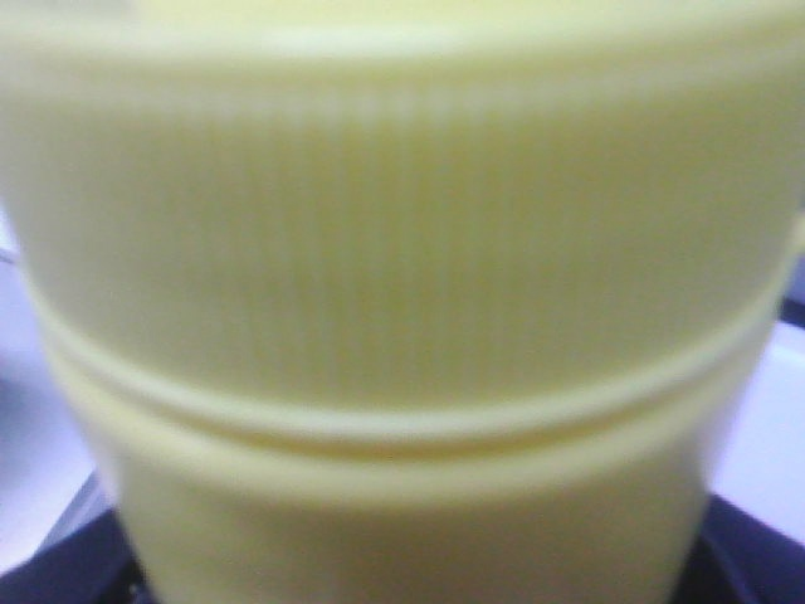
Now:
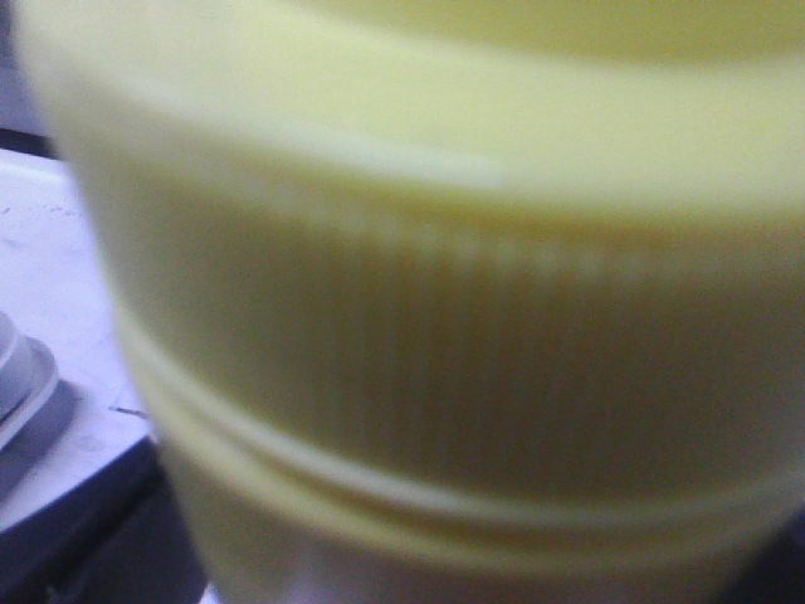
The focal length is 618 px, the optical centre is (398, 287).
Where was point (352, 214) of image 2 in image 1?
[529, 347]
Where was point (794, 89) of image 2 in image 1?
out of view
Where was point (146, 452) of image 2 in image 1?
on the gripper
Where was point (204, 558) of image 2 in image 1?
on the gripper
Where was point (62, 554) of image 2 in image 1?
on the gripper
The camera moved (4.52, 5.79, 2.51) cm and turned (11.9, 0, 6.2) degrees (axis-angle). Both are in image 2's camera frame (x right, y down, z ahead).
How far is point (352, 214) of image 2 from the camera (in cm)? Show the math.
In image 1: (529, 347)
Lens distortion: small
With the camera's turn undone = (529, 347) rotated by (-11.9, 0, -6.2) degrees = (547, 465)
Disparity in y = 465 - 214 = 251 px
Pixels from centre = 465 - 287 = 178 px
Depth = (focal length * move down - pixels from centre * move ahead) / disparity = (618 * 5.79 - 178 * 2.51) / 251 = (3578.22 - 446.78) / 251 = 3131.44 / 251 = 12.5 cm
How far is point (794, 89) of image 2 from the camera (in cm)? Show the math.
In image 1: out of view, so can't triangulate
Depth by eye ~ 27.3 cm
